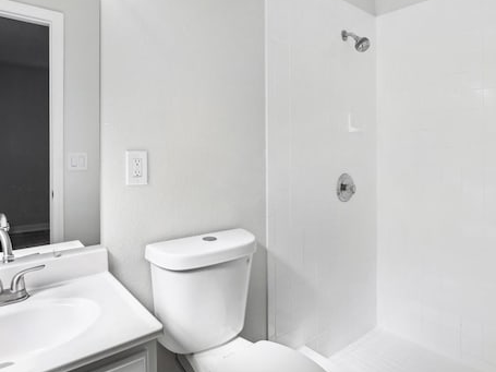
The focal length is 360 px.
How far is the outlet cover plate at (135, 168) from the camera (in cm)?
126.5
